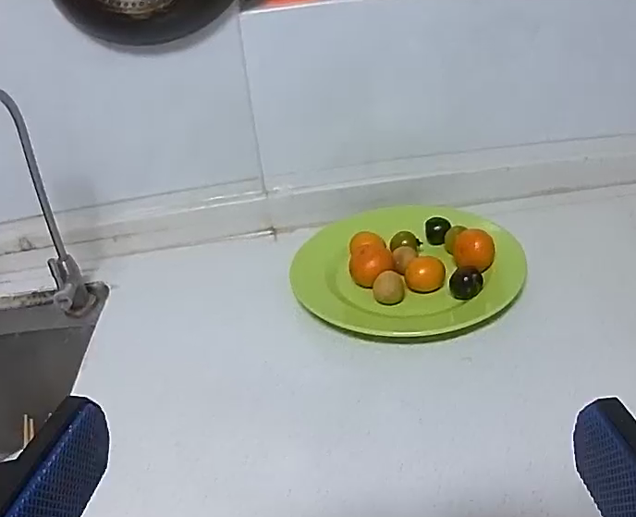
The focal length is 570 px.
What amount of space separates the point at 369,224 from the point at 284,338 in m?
0.18

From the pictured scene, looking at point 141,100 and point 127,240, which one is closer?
point 141,100

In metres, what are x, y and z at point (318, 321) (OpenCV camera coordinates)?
(0.000, 0.056, 0.500)

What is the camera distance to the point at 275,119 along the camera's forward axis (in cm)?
60.3

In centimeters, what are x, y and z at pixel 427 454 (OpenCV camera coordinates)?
(7.2, 13.1, 35.8)

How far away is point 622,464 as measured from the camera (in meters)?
0.09

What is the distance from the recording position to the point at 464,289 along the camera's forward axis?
1.570 feet

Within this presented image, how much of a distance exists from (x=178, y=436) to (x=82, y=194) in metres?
0.35

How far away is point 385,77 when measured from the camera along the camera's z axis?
0.59m

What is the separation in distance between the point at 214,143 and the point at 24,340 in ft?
0.98

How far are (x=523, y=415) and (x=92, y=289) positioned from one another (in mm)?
462

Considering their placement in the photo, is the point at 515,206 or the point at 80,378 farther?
the point at 515,206

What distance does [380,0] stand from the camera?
21.41 inches

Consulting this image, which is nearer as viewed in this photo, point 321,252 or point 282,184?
point 321,252

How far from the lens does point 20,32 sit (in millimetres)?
521

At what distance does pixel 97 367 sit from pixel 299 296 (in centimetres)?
19.4

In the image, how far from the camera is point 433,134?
2.049 ft

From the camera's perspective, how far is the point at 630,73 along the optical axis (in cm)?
59.7

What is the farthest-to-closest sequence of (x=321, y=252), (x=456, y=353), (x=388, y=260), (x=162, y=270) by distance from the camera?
(x=162, y=270) → (x=321, y=252) → (x=388, y=260) → (x=456, y=353)

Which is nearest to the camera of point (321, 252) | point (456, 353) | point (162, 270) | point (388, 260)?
point (456, 353)

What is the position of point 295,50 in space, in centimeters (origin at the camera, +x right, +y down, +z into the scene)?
(-2.5, -21.7, 56.5)

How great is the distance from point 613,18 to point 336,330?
1.586 feet

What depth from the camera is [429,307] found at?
0.48 m
